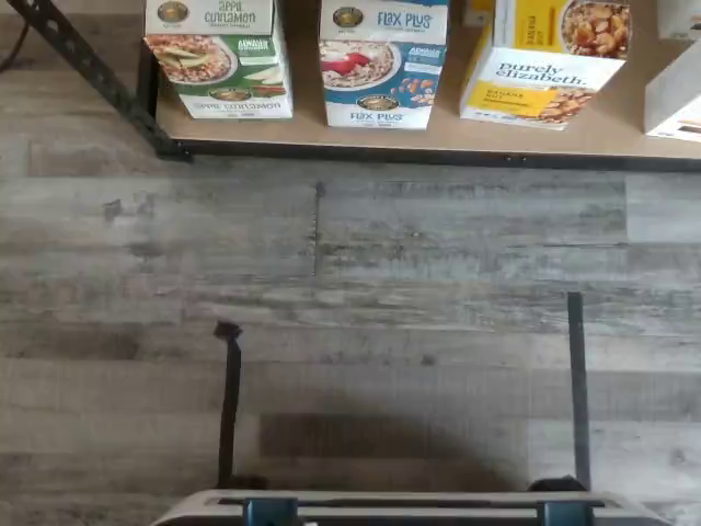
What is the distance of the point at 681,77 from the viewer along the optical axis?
2.472 ft

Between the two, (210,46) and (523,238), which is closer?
(210,46)

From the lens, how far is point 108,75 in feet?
2.193

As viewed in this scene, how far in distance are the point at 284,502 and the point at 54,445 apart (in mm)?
487

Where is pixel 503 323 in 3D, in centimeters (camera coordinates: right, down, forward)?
(19.2, 6.5, 88.4)

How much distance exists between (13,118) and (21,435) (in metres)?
0.434

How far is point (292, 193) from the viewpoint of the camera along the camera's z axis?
0.909 metres

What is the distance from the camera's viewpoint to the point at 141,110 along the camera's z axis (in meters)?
0.739

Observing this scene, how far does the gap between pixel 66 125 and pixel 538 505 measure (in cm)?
78.5

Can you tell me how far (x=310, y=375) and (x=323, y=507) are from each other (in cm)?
31.6

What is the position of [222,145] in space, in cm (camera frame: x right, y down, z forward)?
(-17.8, -16.9, 86.0)

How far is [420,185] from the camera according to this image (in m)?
0.908

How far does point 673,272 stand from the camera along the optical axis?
892 mm

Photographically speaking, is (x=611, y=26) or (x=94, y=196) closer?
(x=611, y=26)

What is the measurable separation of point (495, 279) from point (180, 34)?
497mm

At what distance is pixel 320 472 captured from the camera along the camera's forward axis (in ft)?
2.848

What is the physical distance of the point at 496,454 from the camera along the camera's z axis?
86.6 centimetres

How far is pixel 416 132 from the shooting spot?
0.837 meters

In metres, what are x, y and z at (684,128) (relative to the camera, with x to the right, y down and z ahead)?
(0.393, -0.177, 0.807)

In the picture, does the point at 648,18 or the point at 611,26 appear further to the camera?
the point at 648,18

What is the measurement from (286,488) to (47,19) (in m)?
0.605
